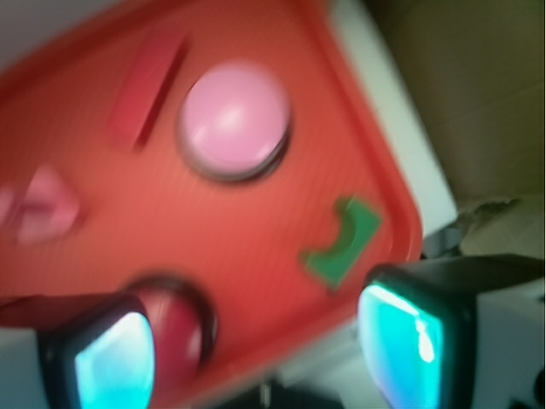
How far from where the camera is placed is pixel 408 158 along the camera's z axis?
232mm

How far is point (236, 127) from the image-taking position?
186mm

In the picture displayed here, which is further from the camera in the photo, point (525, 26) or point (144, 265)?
point (144, 265)

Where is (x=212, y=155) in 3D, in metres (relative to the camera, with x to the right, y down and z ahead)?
(-0.031, -0.035, 0.187)

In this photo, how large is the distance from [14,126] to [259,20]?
0.22 m

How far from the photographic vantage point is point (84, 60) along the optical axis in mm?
215

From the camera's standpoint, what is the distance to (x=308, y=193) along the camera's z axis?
0.22 m

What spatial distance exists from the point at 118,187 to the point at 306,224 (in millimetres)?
150

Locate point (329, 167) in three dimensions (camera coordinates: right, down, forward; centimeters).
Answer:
(5.6, -3.3, 22.4)

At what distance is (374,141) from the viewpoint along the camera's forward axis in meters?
0.21

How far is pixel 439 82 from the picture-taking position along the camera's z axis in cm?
21.1

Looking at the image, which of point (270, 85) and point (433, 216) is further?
point (433, 216)

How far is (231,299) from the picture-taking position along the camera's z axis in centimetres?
21.9

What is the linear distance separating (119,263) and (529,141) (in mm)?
305

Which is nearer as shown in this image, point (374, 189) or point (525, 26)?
point (525, 26)

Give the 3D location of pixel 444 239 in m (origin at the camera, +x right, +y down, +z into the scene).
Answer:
(0.160, 0.026, 0.235)

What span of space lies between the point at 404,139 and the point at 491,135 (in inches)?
2.46

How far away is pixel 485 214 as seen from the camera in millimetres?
225

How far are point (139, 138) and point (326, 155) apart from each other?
0.14m

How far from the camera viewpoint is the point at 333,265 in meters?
0.20

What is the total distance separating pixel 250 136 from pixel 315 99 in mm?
73
